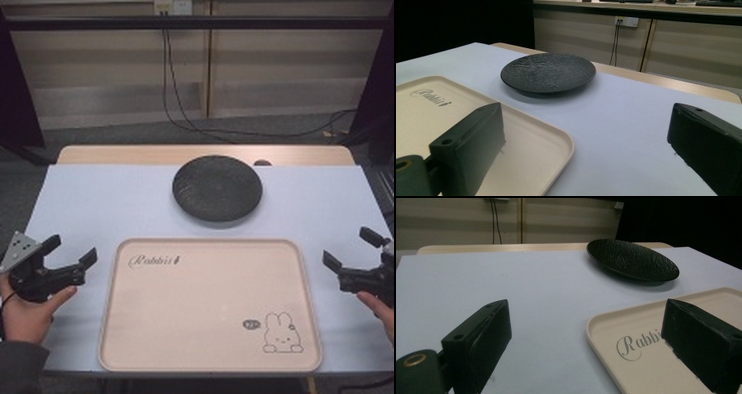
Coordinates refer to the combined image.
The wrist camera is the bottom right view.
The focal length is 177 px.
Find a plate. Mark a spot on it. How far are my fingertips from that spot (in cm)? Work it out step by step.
Where the fingertips would meet: pixel (585, 306), depth ≈ 11.2 cm
Plate: pixel (632, 259), depth ≈ 42.3 cm
Ahead = object depth - fingertip depth = 42.3 - 11.2 = 31.1 cm
Right of the fingertips ≈ 14.3 cm
Down from the fingertips ≈ -9.3 cm
Distance = √(ahead² + right² + down²) = √(31.1² + 14.3² + (-9.3)²) = 35.5 cm
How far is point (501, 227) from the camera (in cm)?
134.1
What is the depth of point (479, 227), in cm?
126.6
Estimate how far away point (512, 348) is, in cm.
18.3
